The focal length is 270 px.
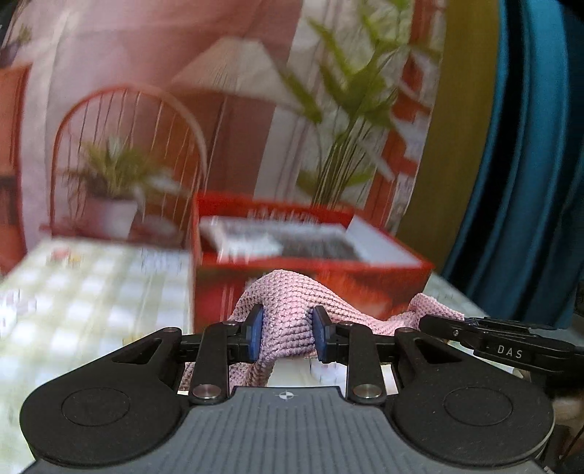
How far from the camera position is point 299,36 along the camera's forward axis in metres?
0.432

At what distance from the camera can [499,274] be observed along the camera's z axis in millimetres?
572

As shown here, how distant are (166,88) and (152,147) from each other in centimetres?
12.3

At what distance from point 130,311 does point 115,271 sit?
10.8 cm

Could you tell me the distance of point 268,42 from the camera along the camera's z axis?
16.82 inches

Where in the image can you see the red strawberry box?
(310, 263)

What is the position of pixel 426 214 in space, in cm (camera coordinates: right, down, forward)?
(39.6, -8.9, 68.9)

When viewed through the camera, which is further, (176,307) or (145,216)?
(145,216)

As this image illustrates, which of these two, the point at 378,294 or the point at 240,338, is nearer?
the point at 240,338

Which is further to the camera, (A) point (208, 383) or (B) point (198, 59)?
(B) point (198, 59)

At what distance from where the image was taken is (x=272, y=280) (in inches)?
5.79

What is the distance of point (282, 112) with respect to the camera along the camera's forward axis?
50.5 centimetres

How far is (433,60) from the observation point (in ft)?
1.597

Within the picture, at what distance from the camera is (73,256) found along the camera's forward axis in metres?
0.367

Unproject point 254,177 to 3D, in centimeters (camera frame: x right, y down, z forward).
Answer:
(-6.6, -14.5, 55.9)

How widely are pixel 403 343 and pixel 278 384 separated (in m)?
0.218

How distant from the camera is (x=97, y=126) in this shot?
424mm

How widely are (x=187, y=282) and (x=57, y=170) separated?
17.12 inches

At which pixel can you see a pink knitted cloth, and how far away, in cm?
[292, 314], 13.7 cm
